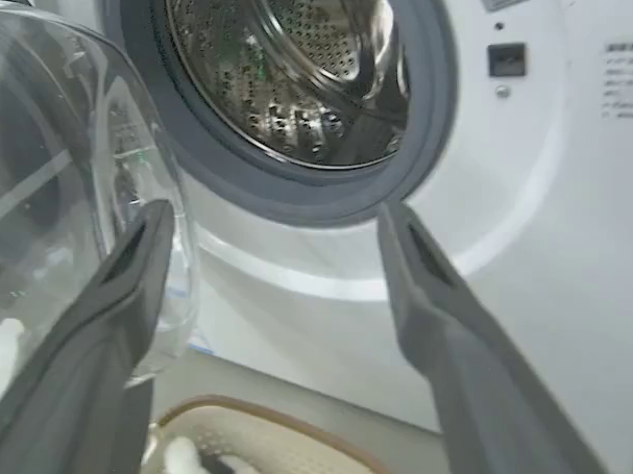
The point at (210, 417) vs the point at (123, 5), which is nearer the lens? Answer in a sentence.
Answer:
The point at (123, 5) is nearer the lens.
Which one is less deep in the scene, the point at (518, 169) or the point at (183, 136)? Tell me briefly.
Answer:
The point at (518, 169).
the point at (228, 190) vs the point at (266, 395), which is further away
Answer in a sentence.
Answer:
It would be the point at (266, 395).
Estimate how far the point at (266, 395) lies from the point at (228, 190) in the physical scene. Tell me briefly.
Answer:
About 0.345 m apart.
